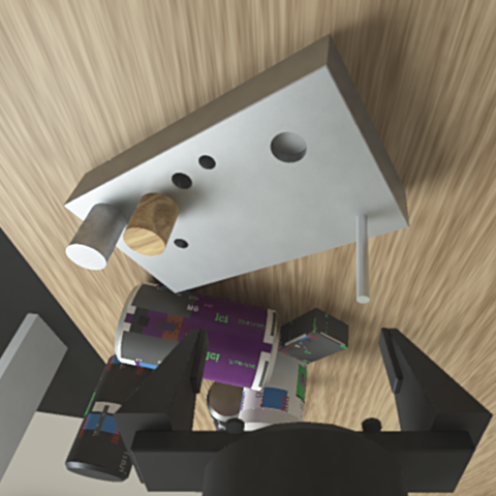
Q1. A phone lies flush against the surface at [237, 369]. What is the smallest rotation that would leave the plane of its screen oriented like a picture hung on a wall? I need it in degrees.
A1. 61

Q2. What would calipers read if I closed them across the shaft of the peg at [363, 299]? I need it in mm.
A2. 6

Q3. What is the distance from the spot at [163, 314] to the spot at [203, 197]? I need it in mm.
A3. 125

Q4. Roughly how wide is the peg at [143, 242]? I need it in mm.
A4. 22

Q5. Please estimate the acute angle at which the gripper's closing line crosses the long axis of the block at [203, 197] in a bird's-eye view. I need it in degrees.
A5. 32

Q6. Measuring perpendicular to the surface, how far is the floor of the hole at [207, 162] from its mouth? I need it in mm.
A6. 9

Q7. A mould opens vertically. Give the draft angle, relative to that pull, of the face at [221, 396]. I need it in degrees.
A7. 0

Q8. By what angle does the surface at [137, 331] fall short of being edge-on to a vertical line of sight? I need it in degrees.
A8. 37

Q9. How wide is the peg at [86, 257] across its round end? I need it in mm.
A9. 22

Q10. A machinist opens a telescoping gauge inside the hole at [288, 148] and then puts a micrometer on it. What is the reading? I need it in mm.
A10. 17

